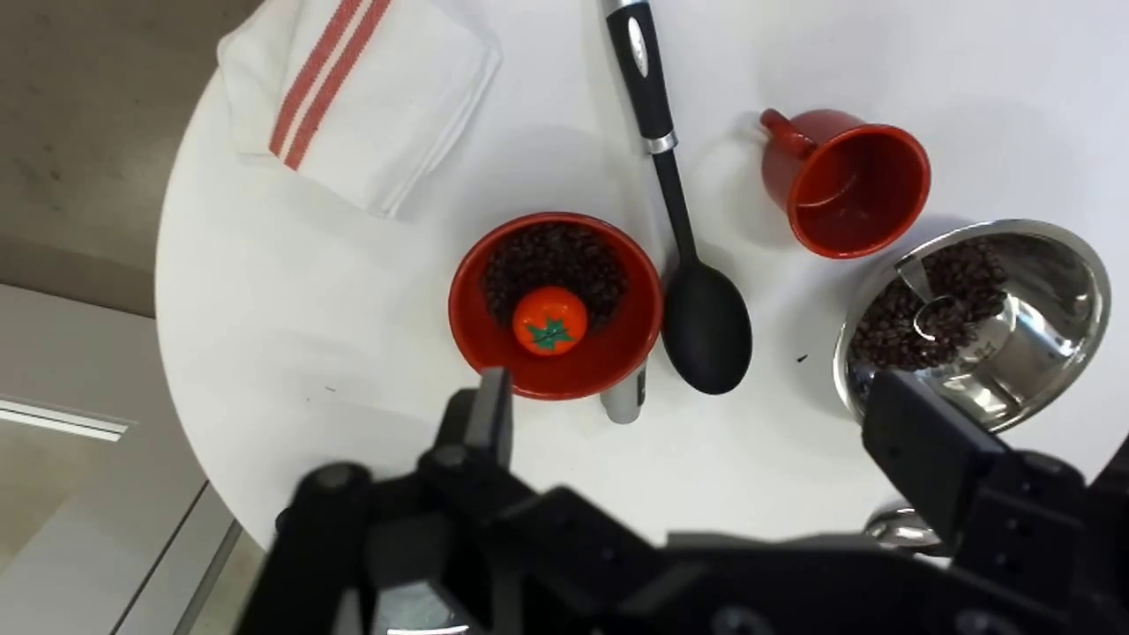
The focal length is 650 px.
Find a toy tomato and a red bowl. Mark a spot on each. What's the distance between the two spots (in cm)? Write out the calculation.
Toy tomato: at (550, 314), depth ≈ 51.4 cm
Red bowl: at (570, 376), depth ≈ 52.4 cm
Difference across the image ≈ 5.2 cm
Depth difference = 52.4 − 51.4 = 1.0 cm
Total distance = √(difference across the image² + depth difference²) = √(5.2² + 1.0²) = 5.3 cm
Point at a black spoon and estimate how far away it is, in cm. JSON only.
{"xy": [707, 327], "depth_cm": 53.5}
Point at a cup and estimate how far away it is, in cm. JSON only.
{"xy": [844, 168], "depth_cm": 46.4}
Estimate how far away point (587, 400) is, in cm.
61.2
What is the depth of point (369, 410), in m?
0.616
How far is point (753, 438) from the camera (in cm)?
63.3
